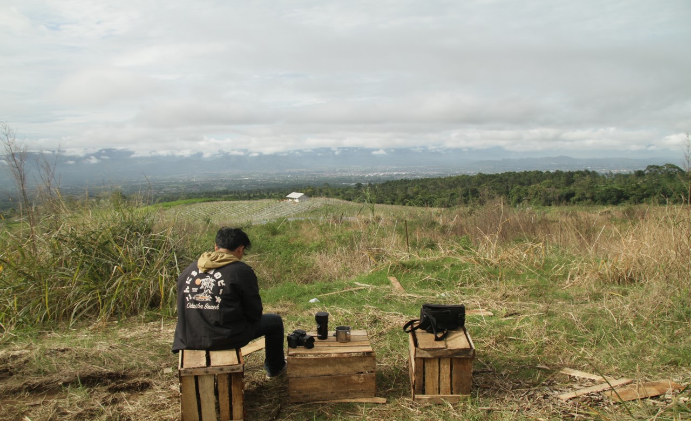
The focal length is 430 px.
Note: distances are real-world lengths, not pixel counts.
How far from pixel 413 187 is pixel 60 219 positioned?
17.6m

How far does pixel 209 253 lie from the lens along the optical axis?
11.0ft

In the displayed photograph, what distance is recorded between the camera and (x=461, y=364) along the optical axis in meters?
3.42

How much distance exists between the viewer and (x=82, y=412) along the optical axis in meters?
3.34

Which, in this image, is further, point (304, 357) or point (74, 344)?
point (74, 344)

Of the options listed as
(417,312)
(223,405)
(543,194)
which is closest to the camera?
(223,405)

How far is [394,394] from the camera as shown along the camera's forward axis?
11.9 feet

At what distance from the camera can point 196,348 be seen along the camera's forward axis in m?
3.32

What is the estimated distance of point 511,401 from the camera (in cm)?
342

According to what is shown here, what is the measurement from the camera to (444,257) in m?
8.25

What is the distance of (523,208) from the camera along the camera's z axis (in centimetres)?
1236

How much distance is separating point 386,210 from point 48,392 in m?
11.2

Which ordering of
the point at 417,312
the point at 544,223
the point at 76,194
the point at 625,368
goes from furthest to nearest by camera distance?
the point at 544,223 > the point at 76,194 > the point at 417,312 > the point at 625,368

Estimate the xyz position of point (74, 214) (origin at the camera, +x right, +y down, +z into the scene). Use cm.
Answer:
(-410, 5, 656)

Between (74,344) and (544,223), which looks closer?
(74,344)

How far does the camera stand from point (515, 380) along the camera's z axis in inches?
148

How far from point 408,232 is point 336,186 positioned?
1913 cm

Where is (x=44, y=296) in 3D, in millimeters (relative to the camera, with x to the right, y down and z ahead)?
(-3805, 1088, 5484)

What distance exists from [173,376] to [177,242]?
3102mm

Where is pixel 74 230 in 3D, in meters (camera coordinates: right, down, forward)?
(-3.82, 0.29, 6.12)

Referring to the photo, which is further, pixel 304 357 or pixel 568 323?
pixel 568 323

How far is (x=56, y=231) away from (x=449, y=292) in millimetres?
5780

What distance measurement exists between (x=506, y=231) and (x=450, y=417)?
26.9 ft
